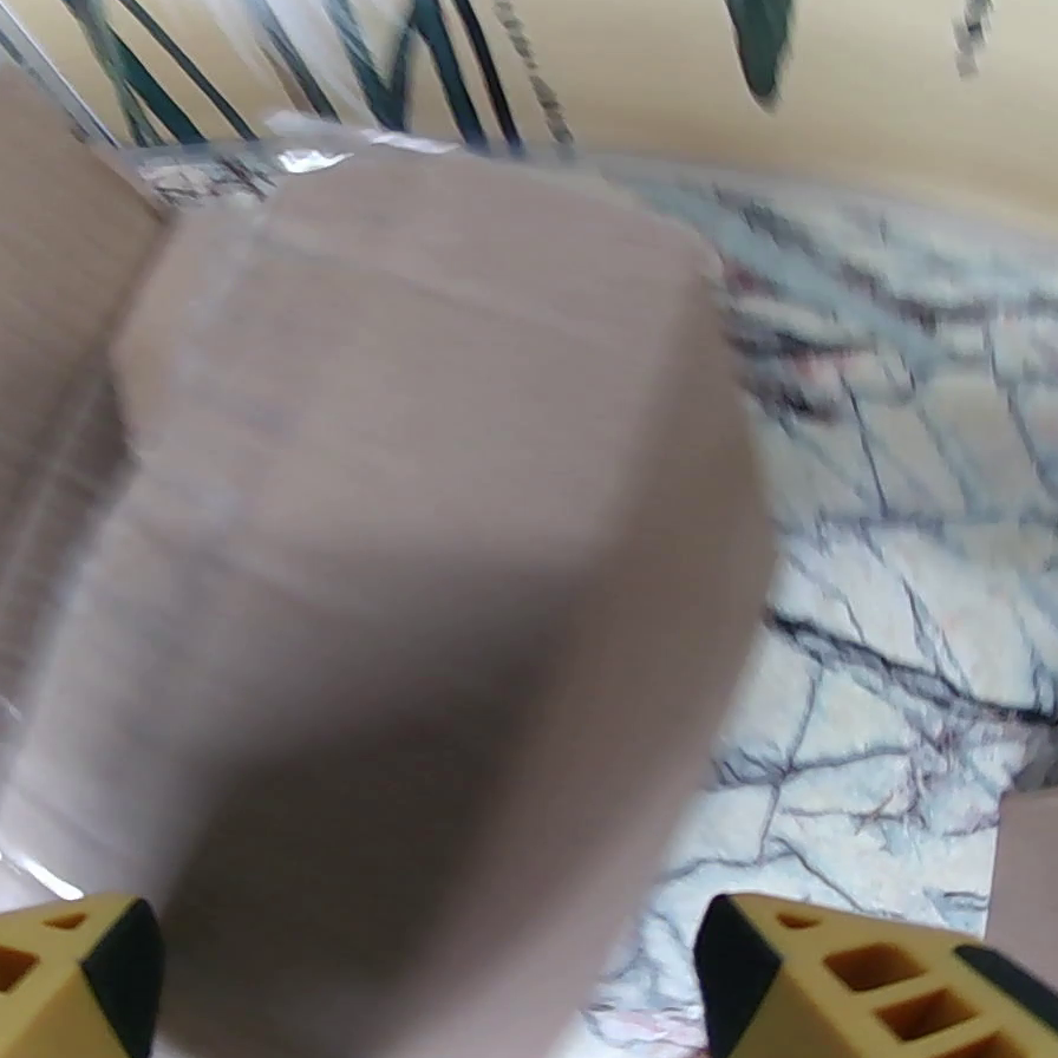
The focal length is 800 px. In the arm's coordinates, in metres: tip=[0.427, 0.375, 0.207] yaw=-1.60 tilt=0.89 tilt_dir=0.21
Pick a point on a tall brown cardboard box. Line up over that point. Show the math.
Tall brown cardboard box: pixel (365, 665)
Spot straight below the gripper: (461, 875)
Error right in the picture ≈ -0.010 m
Error up in the picture ≈ 0.028 m
Picture right, in the arm's axes = (cos(yaw), sin(yaw)) = (cos(-1.60), sin(-1.60)) = (-0.029, -1.000)
Picture up, in the arm's axes = (-sin(yaw), cos(yaw)) = (1.000, -0.029)
Move = error right * picture right + error up * picture up = -0.010 * (-0.029, -1.000) + 0.028 * (1.000, -0.029) = (0.028, 0.009) m
Goal = tip + move = (0.427, 0.375) + (0.028, 0.009) = (0.455, 0.384) m
Distance to move = sqrt(0.028^2 + 0.009^2) = 0.029 m
Lined up before the move (within 0.02 m)? 0.029 >= 0.02, so no
